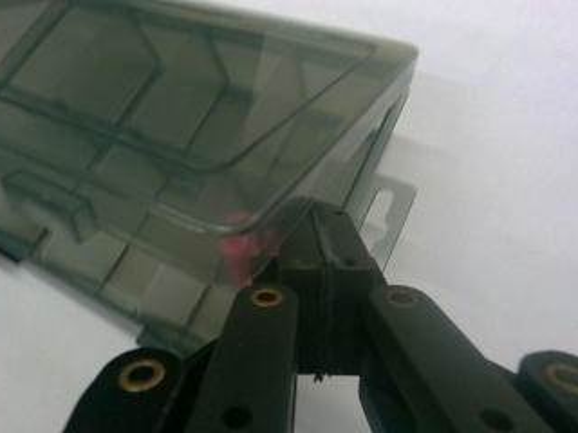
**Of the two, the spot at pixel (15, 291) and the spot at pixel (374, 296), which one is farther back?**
the spot at pixel (15, 291)

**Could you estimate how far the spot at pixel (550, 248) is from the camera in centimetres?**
about 16.3cm

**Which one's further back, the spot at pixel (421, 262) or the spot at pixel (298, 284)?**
the spot at pixel (421, 262)

